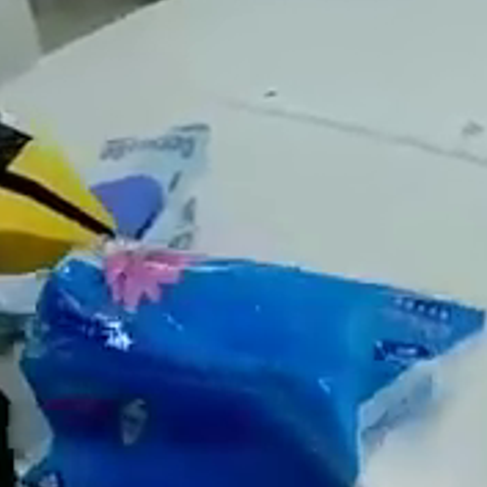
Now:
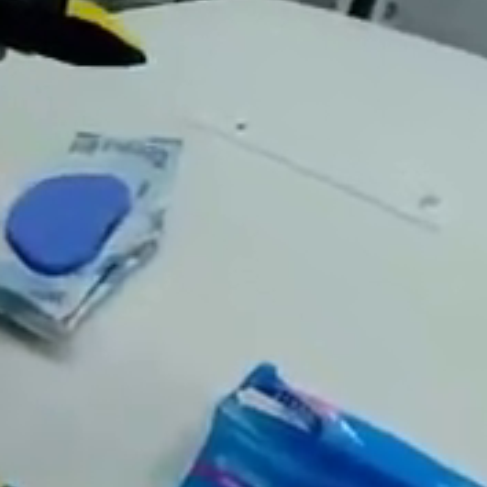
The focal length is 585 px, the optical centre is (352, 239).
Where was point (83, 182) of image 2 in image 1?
[116, 188]
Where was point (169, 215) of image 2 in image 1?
[199, 204]
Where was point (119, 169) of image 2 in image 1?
[149, 167]
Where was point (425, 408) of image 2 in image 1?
[471, 363]
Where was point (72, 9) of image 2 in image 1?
moved
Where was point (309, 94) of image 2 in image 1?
[340, 46]
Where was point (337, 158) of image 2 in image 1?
[371, 106]
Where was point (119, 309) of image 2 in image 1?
hidden
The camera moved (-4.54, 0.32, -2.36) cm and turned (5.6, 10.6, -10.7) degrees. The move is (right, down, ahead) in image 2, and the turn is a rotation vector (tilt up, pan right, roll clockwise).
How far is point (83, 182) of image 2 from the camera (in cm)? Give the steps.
In image 1: (116, 188)
Lens distortion: too large to triangulate
Depth by eye ≈ 39.2 cm
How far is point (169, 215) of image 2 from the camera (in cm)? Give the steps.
In image 1: (199, 204)
Lens distortion: too large to triangulate
Depth by eye ≈ 40.5 cm
